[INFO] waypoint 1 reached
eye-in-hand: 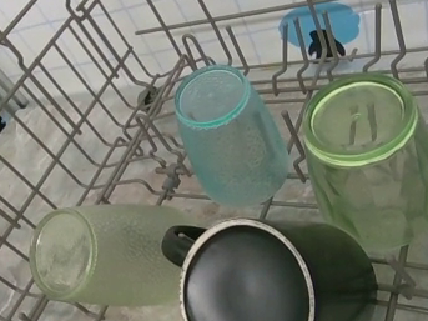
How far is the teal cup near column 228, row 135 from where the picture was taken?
~32.9 centimeters
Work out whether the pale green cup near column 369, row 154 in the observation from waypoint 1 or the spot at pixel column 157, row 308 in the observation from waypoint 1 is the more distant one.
The spot at pixel column 157, row 308 in the observation from waypoint 1
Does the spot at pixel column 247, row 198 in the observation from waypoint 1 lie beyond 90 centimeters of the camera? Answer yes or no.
No
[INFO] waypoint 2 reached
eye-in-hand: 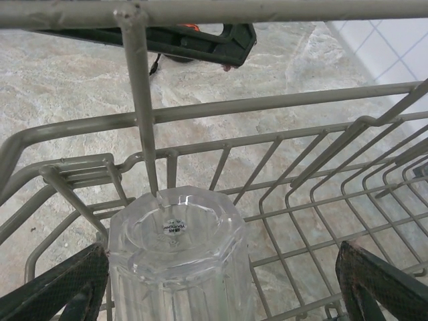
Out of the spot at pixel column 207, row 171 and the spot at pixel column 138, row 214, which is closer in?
The spot at pixel column 138, row 214
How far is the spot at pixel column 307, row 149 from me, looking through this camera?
~16.5 centimeters
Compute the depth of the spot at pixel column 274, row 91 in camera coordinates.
~38.5 centimeters
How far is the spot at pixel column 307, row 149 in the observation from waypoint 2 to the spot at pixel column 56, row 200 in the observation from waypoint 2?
~23.9 centimeters
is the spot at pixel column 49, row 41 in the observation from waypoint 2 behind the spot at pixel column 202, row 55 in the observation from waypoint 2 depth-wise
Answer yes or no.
Yes
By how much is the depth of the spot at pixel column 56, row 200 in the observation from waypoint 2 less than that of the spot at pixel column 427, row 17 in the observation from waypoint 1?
24.2 centimeters
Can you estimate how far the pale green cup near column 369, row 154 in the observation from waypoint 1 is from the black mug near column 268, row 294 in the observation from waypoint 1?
~9.2 centimeters
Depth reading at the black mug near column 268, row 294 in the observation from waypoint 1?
~24.1 centimeters
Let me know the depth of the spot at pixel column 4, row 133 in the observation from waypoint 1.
~78.4 centimeters
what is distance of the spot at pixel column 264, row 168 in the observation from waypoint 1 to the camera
~36.3 centimeters
